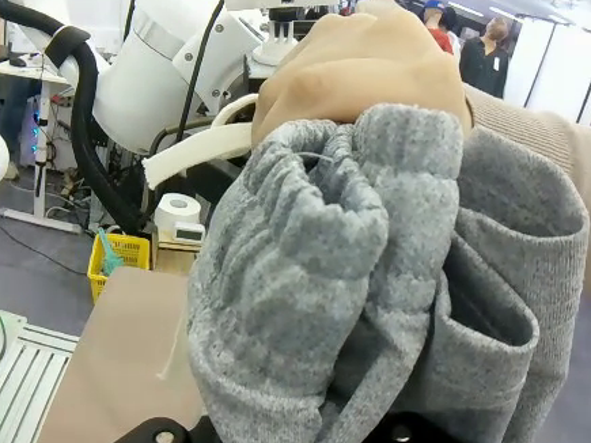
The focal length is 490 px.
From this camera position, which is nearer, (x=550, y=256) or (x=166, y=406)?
(x=550, y=256)

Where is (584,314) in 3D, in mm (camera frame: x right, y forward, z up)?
(2002, 2980, -637)

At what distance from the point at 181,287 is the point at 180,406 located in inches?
10.78

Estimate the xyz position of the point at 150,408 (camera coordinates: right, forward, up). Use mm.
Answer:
(-194, 611, -249)

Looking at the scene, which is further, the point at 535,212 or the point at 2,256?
the point at 2,256

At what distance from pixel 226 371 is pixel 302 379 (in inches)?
0.59

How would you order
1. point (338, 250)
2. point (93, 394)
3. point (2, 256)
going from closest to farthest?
point (338, 250) → point (93, 394) → point (2, 256)

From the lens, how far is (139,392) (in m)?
0.631

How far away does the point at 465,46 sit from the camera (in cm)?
401.9

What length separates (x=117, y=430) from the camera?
563 mm

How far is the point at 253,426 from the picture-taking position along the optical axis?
0.287ft

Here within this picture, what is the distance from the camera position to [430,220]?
0.089m

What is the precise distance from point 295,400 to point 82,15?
2.643 m

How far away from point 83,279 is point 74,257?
0.181 m

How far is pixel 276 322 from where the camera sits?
0.087 m

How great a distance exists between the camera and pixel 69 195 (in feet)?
8.401

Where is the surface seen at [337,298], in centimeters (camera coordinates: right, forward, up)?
(0.7, 8.4, -1.3)

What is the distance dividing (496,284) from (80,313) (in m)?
2.123

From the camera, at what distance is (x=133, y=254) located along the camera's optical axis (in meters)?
2.138

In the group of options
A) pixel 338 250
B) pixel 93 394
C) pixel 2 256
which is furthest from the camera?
pixel 2 256

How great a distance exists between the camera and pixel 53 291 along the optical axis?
2.004 m

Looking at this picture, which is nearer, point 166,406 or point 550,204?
point 550,204

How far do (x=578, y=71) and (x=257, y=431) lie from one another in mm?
5680
